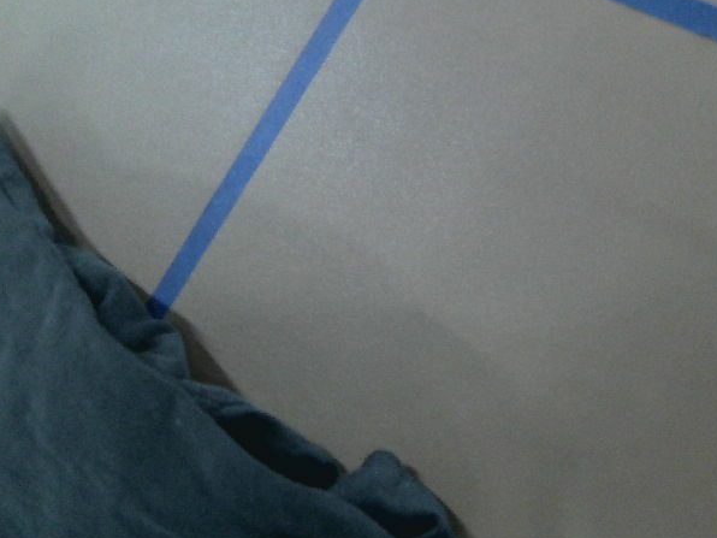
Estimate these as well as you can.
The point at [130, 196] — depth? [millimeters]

around 225 mm

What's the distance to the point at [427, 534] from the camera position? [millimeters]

around 158 mm

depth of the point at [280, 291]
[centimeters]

around 19.6 cm

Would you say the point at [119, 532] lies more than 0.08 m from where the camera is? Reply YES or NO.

YES

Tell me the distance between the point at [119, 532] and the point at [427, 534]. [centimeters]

around 9.1 cm

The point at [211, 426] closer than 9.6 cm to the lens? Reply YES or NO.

NO

